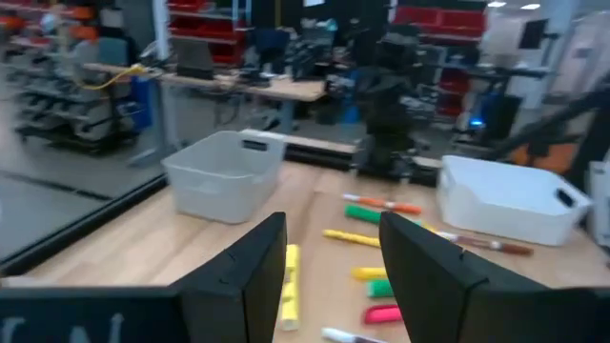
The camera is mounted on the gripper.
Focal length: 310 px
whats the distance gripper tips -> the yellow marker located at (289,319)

8.9in

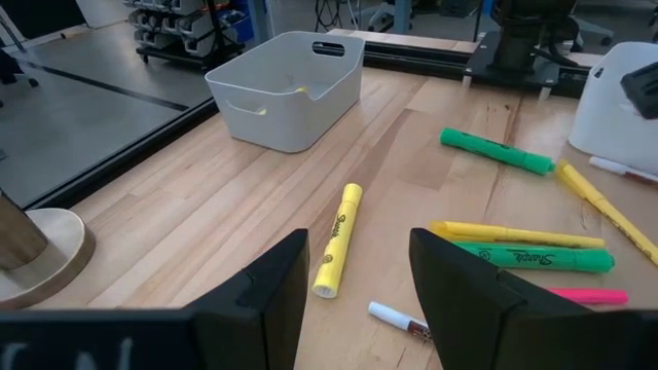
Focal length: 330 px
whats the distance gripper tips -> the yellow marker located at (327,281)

5.9in

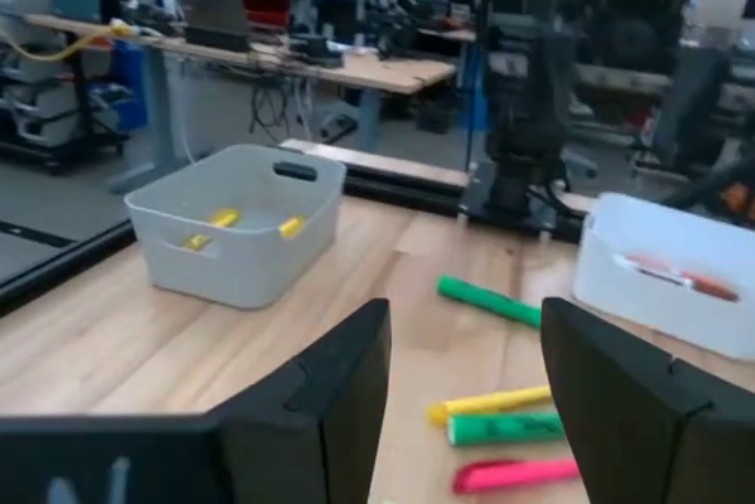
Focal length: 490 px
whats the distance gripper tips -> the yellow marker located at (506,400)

10.7in

